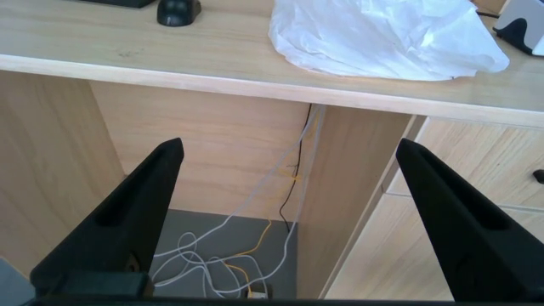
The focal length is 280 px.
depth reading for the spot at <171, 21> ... 384 millimeters
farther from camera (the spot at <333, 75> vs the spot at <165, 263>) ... the spot at <165, 263>
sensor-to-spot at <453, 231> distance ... 92 millimeters
